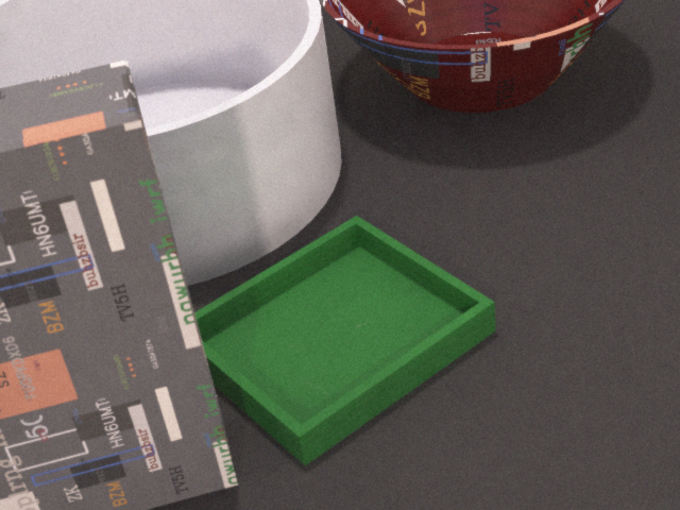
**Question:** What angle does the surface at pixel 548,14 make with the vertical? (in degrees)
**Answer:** approx. 36°

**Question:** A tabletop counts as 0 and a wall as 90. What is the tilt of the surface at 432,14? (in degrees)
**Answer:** approx. 54°

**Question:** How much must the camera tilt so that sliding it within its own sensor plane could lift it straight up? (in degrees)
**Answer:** approx. 39°

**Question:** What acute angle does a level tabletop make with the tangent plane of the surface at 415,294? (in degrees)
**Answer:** approx. 0°

